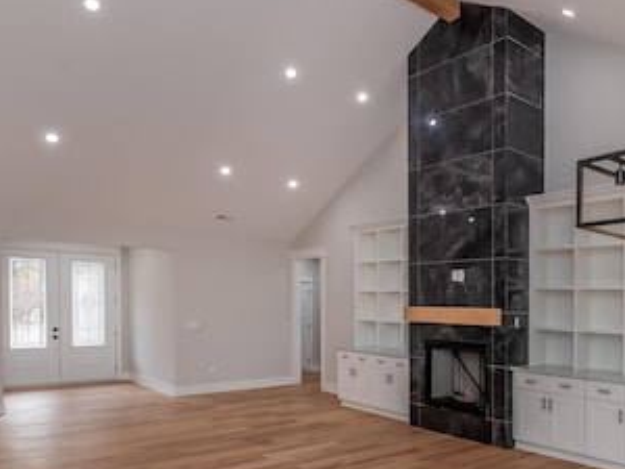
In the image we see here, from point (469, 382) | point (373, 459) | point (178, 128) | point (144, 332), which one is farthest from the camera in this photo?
point (144, 332)

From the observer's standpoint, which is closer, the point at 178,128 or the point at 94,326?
the point at 178,128

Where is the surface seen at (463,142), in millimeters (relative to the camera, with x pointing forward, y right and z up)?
(6207, 1673, 982)

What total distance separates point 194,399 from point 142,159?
11.9 ft

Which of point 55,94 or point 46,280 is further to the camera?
point 46,280

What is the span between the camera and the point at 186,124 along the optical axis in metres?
7.30

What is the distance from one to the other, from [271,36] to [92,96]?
1.94m

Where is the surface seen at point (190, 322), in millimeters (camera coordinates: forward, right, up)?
(9654, -1842, -1452)

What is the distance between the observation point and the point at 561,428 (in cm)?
486

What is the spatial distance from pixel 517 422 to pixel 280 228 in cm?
581

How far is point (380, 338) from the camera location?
7988 mm

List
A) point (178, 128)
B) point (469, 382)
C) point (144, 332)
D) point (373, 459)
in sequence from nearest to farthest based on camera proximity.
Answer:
point (373, 459), point (469, 382), point (178, 128), point (144, 332)

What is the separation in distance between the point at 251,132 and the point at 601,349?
490cm

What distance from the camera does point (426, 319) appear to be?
6.41 meters

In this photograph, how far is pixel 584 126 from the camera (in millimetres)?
5665

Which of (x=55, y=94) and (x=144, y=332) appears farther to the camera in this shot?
(x=144, y=332)

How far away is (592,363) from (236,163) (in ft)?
17.2

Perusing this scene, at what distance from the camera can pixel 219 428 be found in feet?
22.4

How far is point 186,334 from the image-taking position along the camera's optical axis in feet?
31.5

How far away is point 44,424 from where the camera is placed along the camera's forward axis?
24.6 ft

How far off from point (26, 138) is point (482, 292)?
5250 mm

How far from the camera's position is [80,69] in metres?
6.31

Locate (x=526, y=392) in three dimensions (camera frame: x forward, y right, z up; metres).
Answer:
(5.27, 2.11, -1.57)
